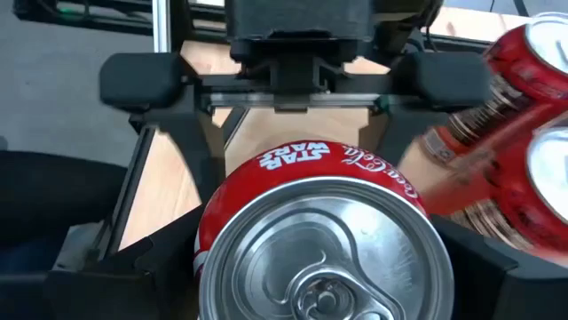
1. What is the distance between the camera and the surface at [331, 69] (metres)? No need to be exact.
0.15 m
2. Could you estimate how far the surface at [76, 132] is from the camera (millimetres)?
1272 mm
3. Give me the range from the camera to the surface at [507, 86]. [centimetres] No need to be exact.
19 cm
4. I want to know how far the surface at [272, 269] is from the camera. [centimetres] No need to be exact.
7 cm
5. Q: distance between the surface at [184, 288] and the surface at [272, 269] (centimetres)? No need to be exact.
3 cm
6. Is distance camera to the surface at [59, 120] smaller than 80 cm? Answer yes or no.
no
